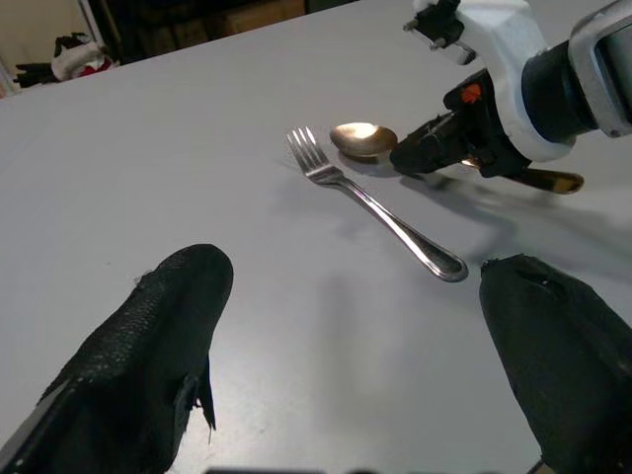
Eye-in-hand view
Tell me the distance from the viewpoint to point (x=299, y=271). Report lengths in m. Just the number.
0.249
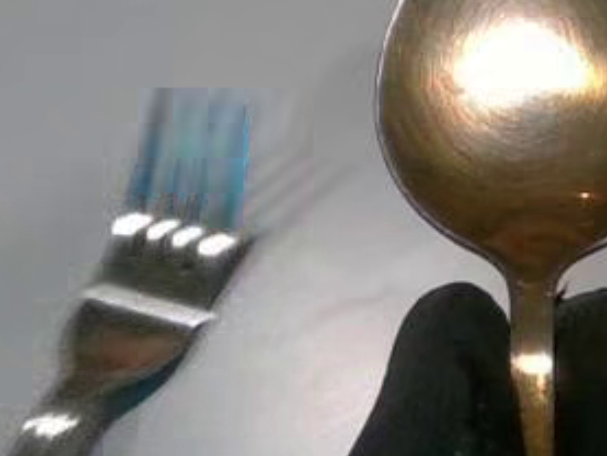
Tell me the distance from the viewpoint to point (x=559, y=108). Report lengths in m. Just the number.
0.111
